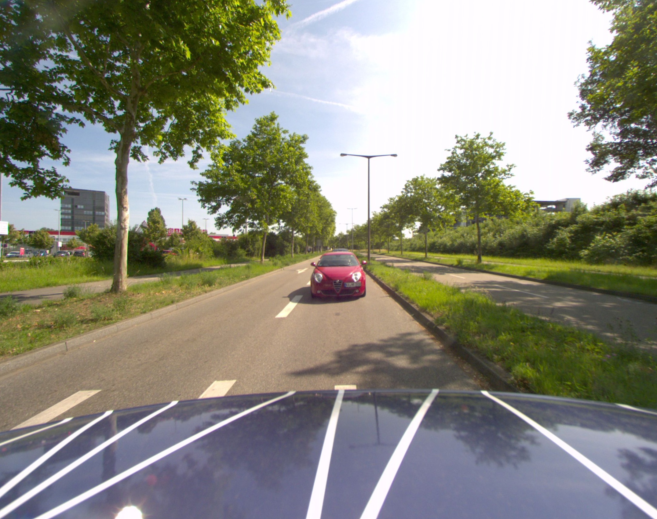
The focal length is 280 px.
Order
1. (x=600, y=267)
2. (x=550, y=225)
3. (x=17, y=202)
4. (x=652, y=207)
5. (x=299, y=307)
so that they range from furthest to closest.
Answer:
(x=550, y=225) > (x=652, y=207) > (x=600, y=267) > (x=17, y=202) > (x=299, y=307)

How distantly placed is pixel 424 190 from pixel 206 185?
84.1 ft

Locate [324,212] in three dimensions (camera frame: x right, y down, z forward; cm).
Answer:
(-64, -868, 5153)

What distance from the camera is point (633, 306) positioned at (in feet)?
27.2

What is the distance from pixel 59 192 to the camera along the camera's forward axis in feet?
32.3

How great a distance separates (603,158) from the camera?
1708 centimetres

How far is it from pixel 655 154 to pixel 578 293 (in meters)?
11.0

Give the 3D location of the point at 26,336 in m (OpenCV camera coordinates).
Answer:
(-5.68, 1.44, 5.58)

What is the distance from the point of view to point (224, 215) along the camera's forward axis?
23199mm

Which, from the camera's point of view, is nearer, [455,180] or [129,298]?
[129,298]

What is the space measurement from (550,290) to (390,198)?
44512 mm

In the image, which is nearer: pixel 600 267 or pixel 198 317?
pixel 198 317

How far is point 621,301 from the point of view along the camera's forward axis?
350 inches

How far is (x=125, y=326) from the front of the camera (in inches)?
245

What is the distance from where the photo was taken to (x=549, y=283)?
489 inches

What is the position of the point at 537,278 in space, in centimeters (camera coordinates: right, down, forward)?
(1057, 97, 1357)

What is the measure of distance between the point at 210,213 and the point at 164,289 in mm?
12638

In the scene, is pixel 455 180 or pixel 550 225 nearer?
pixel 455 180

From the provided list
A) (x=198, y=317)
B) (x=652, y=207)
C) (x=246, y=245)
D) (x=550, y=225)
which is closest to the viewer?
(x=198, y=317)

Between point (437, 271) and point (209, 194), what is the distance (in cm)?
1705

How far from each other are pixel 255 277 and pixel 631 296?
51.2ft

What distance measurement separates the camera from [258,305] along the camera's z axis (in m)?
8.72

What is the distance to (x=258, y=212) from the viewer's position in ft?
64.5
